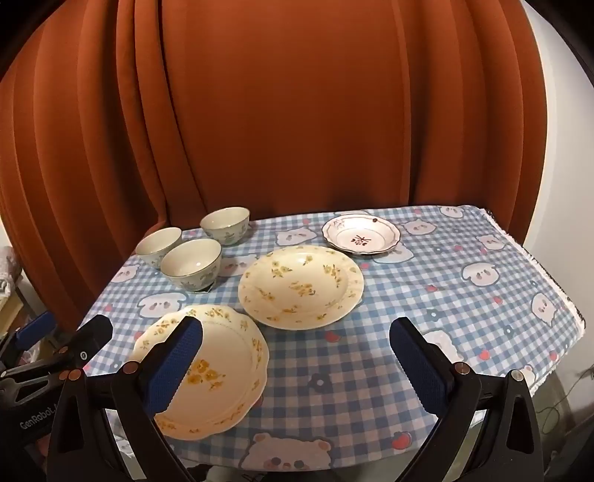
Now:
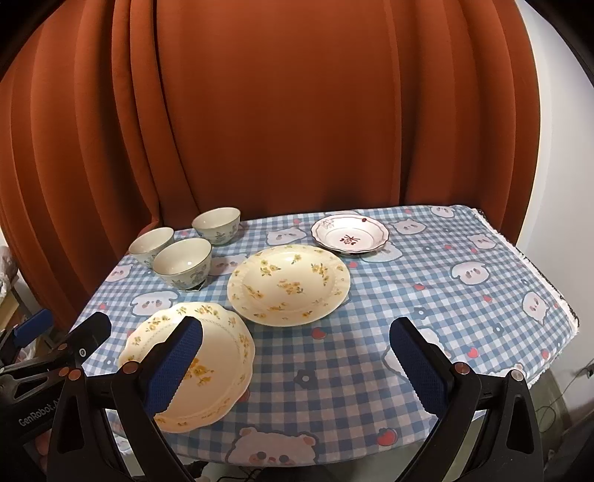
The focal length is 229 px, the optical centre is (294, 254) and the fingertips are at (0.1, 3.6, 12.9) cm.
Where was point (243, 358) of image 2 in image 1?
[257, 363]
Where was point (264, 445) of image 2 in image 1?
[278, 450]
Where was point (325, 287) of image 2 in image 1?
[338, 289]
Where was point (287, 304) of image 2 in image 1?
[300, 307]
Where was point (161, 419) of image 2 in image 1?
[171, 425]
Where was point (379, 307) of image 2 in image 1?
[392, 309]
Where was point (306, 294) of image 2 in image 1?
[319, 296]
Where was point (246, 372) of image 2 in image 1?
[260, 377]
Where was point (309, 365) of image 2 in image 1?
[323, 368]
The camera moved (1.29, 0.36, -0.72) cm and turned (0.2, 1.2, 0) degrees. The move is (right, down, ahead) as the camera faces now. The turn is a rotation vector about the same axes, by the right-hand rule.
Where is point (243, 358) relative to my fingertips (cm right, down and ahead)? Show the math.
In image 1: (257, 363)
Lens distortion: small
Without the rotation = (257, 363) rotated by (-0.2, -1.2, 0) degrees = (252, 364)
Parallax in x = 252 − 243 = 9 px, too small to triangulate
Estimated depth ≈ 26.6 cm
Right of the camera ≈ -6.5 cm
Down from the camera ≈ 13.4 cm
From the fingertips = (right, down, depth) − fingertips = (-6.5, 13.4, 26.6) − (0.1, 3.6, 12.9) = (-6.6, 9.8, 13.7) cm
Between the fingers? no
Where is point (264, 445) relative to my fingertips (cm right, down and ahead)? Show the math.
In image 1: (278, 450)
Lens distortion: too large to triangulate
Estimated depth ≈ 18.9 cm
Right of the camera ≈ -3.4 cm
Down from the camera ≈ 21.6 cm
From the fingertips = (right, down, depth) − fingertips = (-3.4, 21.6, 18.9) − (0.1, 3.6, 12.9) = (-3.5, 18.0, 6.0) cm
Between the fingers? no
